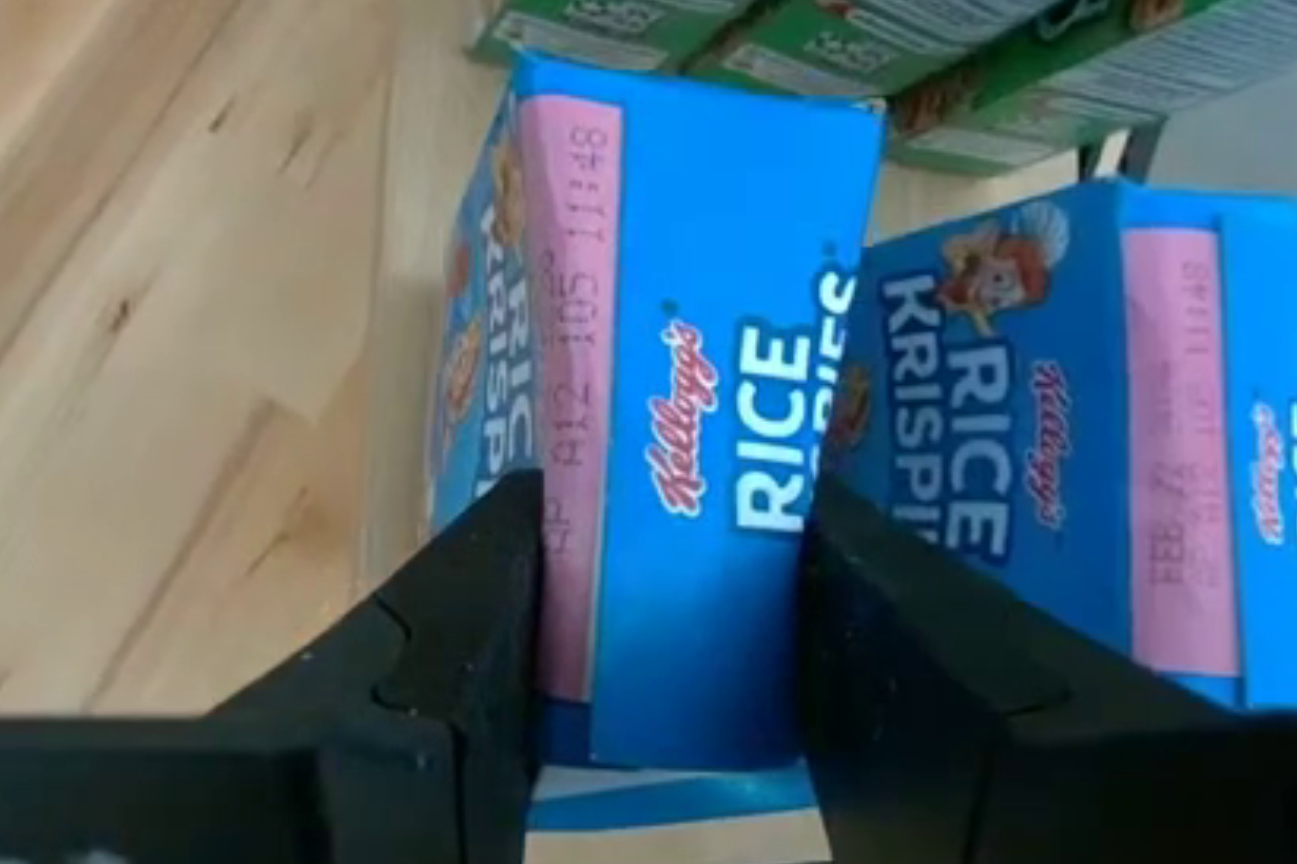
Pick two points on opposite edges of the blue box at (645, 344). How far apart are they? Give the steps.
Real size ≈ 6.2 cm
Endpoints: (589, 763), (681, 83)
Size in pixels = √((681 - 589)² + (763 - 83)²) = 686 px
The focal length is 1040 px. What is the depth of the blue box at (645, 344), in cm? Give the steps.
Distance = focal length · real size / size in pixels = 1040 · 6.2 / 686 = 9.4 cm
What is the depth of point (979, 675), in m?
0.066
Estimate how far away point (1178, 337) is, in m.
0.128
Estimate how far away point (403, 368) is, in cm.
22.0
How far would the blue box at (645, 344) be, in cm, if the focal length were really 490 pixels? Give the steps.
Distance = focal length · real size / size in pixels = 490 · 6.2 / 686 = 4.4 cm
